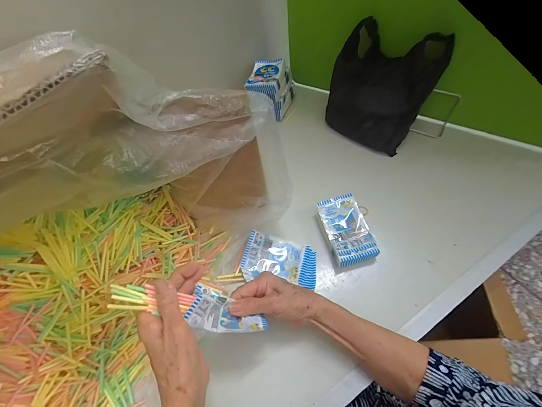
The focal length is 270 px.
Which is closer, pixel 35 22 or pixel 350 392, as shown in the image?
pixel 350 392

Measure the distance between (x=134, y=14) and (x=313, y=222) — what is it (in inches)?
25.32

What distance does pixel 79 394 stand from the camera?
1.179 ft

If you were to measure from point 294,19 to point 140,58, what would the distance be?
15.76 inches

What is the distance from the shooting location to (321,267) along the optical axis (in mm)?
443

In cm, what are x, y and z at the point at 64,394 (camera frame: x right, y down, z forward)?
(-27.4, 25.5, 35.4)

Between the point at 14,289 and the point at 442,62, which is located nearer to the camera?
the point at 14,289

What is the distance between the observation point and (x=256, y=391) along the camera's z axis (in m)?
0.363

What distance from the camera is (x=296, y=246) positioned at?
0.463 m

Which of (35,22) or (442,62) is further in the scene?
(35,22)

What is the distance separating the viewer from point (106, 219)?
447 mm

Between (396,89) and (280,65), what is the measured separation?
255 millimetres

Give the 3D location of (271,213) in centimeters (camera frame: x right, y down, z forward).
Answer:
(0.1, 1.7, 44.6)

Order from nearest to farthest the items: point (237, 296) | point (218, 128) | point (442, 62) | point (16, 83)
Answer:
point (16, 83) → point (218, 128) → point (237, 296) → point (442, 62)

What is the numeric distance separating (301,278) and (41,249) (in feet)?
1.310

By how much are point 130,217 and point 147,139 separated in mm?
239

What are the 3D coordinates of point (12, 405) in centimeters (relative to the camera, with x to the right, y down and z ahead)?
(-33.4, 26.1, 34.4)

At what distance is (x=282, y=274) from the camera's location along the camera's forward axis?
17.18 inches

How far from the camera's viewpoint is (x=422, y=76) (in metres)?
0.470

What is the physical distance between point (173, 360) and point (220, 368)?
0.506 ft

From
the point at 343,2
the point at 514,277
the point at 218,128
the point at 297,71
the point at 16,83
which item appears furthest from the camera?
the point at 514,277

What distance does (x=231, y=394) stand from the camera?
0.365 meters

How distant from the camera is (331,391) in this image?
35.2cm
